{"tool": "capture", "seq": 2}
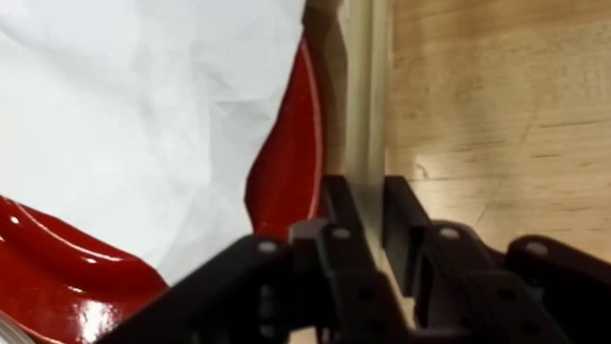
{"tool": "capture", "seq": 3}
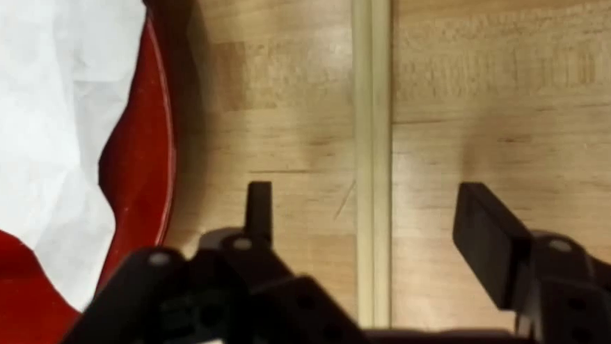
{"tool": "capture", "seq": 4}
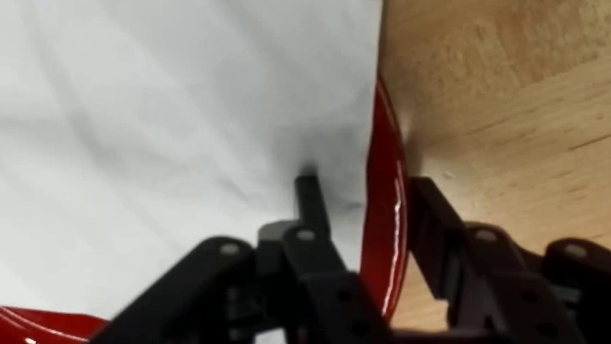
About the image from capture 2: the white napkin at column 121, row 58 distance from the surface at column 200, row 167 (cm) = 6.0
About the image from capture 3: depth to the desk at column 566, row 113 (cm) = 16.3
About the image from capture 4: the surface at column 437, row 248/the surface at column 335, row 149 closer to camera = surface at column 437, row 248
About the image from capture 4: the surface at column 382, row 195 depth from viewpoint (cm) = 16.9
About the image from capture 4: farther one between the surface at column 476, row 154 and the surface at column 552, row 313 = surface at column 476, row 154
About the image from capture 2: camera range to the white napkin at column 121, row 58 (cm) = 22.1
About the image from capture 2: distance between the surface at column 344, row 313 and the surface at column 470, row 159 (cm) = 12.3
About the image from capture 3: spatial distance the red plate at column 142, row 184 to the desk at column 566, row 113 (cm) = 15.0
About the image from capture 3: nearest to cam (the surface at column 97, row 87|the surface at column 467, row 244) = surface at column 467, row 244
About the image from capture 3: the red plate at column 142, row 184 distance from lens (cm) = 19.6
